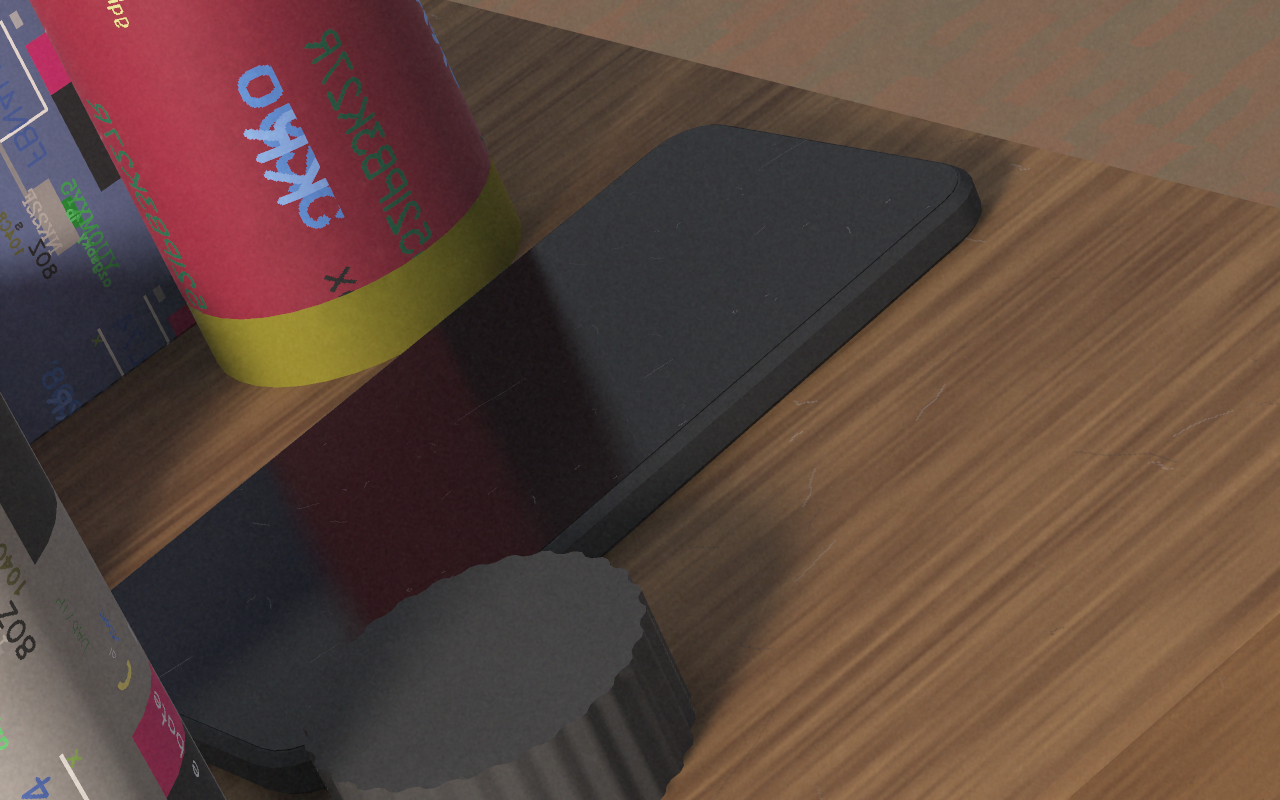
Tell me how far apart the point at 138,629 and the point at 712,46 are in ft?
5.511

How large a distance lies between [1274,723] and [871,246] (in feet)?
0.428

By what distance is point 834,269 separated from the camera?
0.618 m

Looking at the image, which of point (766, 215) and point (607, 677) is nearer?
point (607, 677)

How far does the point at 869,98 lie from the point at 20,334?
1.475 m

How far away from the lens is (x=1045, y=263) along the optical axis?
24.08 inches

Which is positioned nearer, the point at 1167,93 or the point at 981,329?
the point at 981,329

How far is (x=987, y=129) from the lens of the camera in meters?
2.052

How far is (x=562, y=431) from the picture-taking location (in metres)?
0.608

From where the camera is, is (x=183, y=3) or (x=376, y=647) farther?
(x=183, y=3)

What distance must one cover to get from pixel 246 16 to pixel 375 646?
0.431 ft

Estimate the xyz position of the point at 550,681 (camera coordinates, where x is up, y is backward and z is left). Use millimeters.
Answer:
(-39, -528, 12)

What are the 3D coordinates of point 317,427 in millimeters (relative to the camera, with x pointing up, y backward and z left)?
(-5, -640, 54)

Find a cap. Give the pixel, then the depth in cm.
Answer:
(506,691), 53.1 cm

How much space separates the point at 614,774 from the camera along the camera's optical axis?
0.524 meters

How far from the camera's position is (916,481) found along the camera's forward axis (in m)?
0.573

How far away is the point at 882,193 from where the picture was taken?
633mm

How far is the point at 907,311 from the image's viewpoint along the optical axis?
615 millimetres
